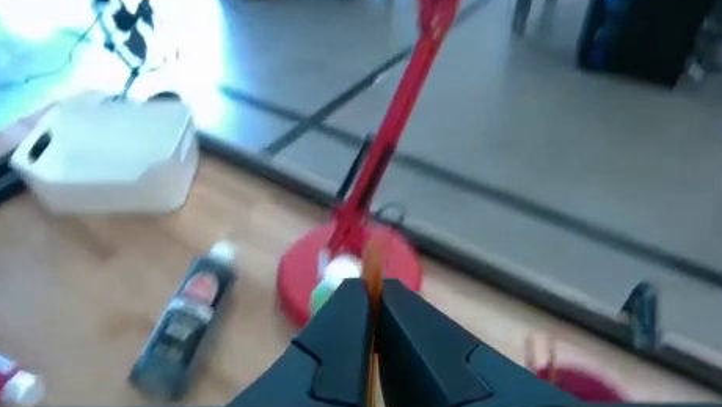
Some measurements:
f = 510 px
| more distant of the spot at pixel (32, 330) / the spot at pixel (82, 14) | the spot at pixel (82, 14) |
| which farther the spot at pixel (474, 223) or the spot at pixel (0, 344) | the spot at pixel (474, 223) |
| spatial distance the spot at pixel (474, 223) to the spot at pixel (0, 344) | 1.529 metres |
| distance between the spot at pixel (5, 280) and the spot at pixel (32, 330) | 0.091 metres |
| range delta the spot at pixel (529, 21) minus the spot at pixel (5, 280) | 2.476 metres |
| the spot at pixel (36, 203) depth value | 0.634 metres |
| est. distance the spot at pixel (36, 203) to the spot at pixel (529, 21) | 2.947 metres |
